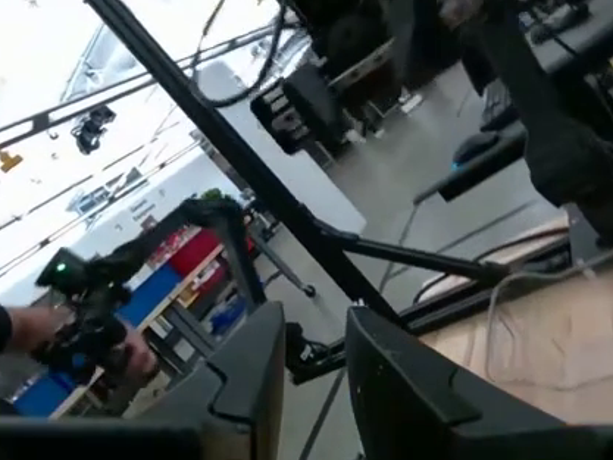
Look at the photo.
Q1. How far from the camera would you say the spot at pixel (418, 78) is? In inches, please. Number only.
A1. 11.6

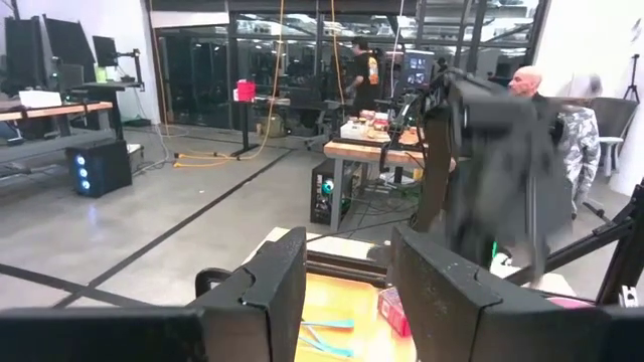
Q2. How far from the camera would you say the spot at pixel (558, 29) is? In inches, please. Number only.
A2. 138.7

